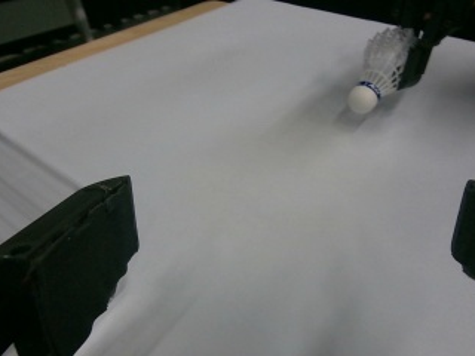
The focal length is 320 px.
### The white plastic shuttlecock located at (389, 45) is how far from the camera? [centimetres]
Looks like 29.3 centimetres.

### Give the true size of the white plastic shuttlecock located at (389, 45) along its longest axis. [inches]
Roughly 3.4 inches.

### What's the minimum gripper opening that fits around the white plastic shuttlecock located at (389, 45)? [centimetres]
Looks like 3.6 centimetres.

